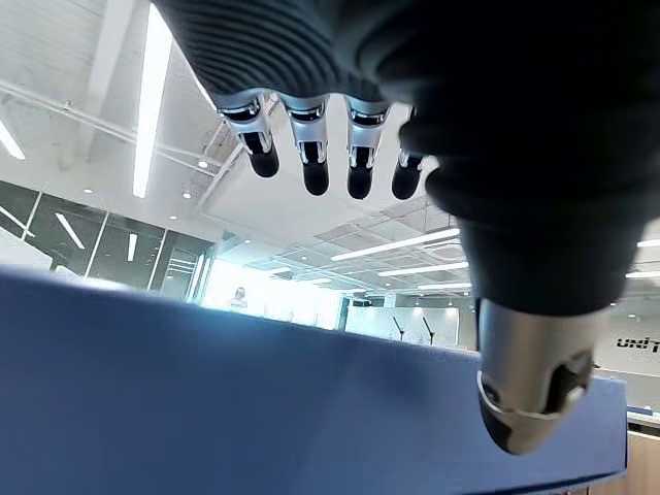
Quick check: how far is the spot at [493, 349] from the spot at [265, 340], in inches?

2.5 inches

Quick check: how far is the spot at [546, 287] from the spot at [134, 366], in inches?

3.5 inches

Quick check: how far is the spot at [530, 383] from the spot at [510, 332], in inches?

0.5 inches

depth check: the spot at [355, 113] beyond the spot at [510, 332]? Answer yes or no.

yes

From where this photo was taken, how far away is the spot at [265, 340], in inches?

3.9 inches

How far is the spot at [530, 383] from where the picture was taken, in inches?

2.6 inches

